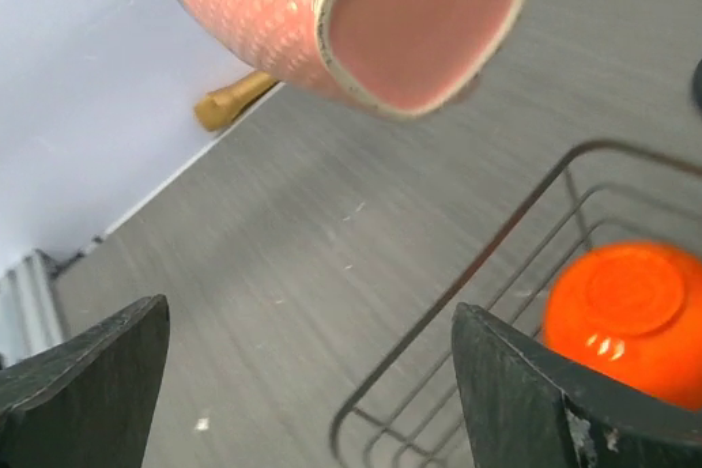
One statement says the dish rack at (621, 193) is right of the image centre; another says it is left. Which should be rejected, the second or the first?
The second

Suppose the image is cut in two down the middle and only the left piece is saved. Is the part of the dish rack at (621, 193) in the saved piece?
No

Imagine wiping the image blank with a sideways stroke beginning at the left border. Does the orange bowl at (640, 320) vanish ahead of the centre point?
No

